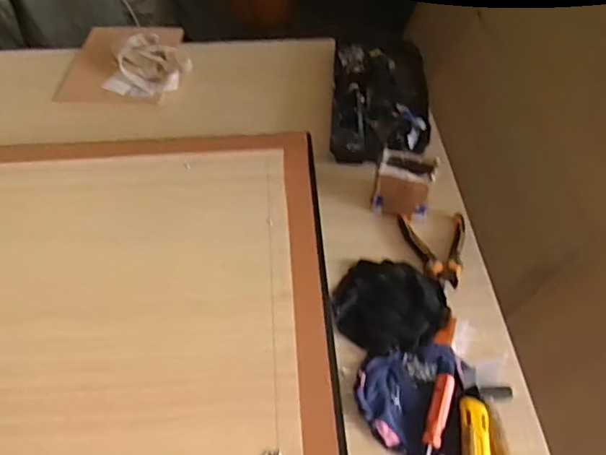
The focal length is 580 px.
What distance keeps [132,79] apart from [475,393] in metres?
0.847

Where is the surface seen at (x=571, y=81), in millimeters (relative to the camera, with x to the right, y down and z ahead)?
(719, -391, 1552)

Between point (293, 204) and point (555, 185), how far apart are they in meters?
0.979

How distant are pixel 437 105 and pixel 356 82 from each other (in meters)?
0.985

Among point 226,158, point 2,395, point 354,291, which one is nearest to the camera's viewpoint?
point 2,395

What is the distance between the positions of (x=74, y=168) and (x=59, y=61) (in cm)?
36.8

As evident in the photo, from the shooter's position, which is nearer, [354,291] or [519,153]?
[354,291]

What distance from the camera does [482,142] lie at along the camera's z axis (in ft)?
5.988

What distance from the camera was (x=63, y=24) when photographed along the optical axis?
179.3cm

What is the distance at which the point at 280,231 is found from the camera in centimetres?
83.7

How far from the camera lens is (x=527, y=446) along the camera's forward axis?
0.687 m

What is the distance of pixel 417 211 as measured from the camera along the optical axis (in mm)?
906

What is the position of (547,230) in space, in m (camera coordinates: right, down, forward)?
(0.651, 0.009, 1.542)

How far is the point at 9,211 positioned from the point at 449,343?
26.36 inches

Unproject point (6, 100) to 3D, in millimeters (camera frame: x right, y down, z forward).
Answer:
(-573, -246, 1120)

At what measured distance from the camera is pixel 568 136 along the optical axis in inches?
60.87

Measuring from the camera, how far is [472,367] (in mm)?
732

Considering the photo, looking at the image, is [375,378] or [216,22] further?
[216,22]

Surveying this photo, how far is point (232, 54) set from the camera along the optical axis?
119.2 cm

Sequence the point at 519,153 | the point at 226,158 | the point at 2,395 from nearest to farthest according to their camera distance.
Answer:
the point at 2,395, the point at 226,158, the point at 519,153

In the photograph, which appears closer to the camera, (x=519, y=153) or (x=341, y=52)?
(x=341, y=52)

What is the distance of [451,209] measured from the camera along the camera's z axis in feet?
3.009

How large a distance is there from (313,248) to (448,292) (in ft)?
0.655
